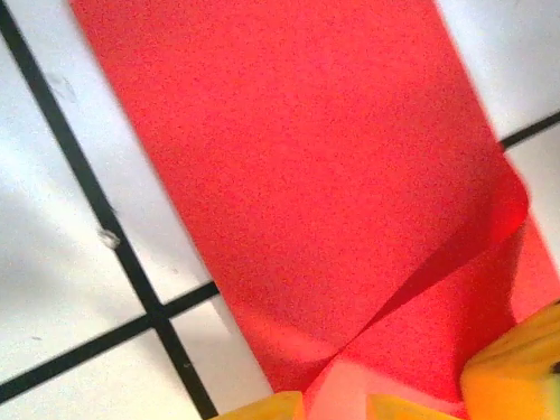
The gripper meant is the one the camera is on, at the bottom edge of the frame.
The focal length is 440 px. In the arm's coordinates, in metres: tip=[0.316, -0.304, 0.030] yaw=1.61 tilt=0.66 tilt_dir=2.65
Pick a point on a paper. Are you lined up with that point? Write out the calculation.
Paper: pixel (308, 173)
Spot straight below the gripper: (302, 393)
Gap right in the picture ≈ 0.000 m
Gap up in the picture ≈ 0.058 m
Picture right, in the arm's axes = (cos(yaw), sin(yaw)) = (cos(1.61), sin(1.61)) = (-0.039, 0.999)
Picture up, in the arm's axes = (-sin(yaw), cos(yaw)) = (-0.999, -0.039)
Move = gap right × picture right + gap up × picture up = 0.000 × (-0.039, 0.999) + 0.058 × (-0.999, -0.039) = (-0.058, -0.002) m
Goal = tip + move = (0.316, -0.304) + (-0.058, -0.002) = (0.258, -0.306) m
Distance to move = √((-0.058)² + (-0.002)²) = 0.058 m
Lined up (within 0.02 m)? 0.058 ≥ 0.02, so no
